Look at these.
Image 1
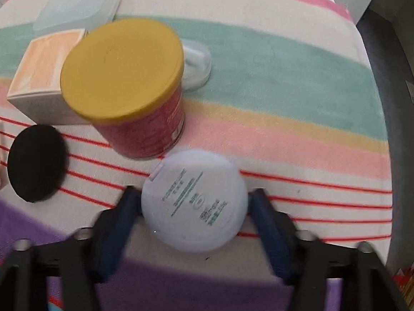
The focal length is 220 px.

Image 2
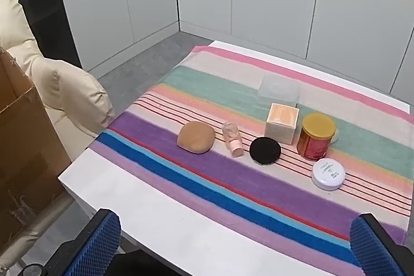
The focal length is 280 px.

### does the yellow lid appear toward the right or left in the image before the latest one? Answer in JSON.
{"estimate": "left"}

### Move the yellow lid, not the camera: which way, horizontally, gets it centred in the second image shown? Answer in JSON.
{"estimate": "left"}

